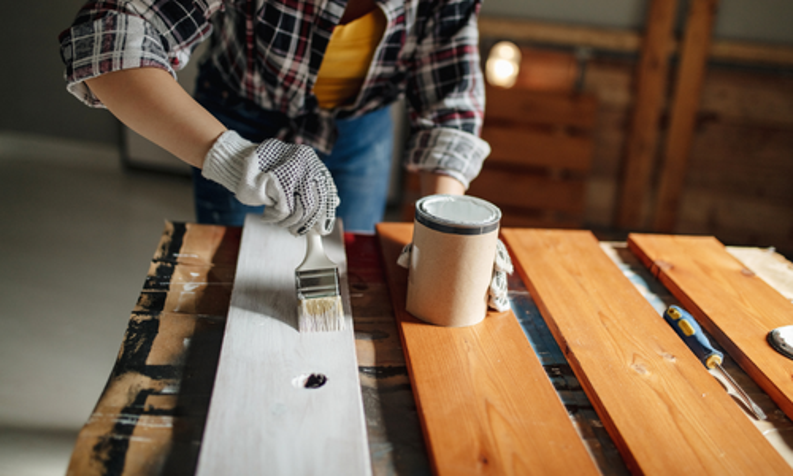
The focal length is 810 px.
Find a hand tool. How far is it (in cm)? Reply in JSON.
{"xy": [704, 351], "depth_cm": 89.3}
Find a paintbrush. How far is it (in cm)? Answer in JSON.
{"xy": [317, 289], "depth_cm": 88.2}
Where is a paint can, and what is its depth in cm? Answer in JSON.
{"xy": [452, 259], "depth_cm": 86.2}
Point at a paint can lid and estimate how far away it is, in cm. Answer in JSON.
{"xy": [457, 214], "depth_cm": 92.8}
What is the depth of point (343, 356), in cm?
82.4
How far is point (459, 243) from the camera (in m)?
0.852
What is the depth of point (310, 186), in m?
0.912
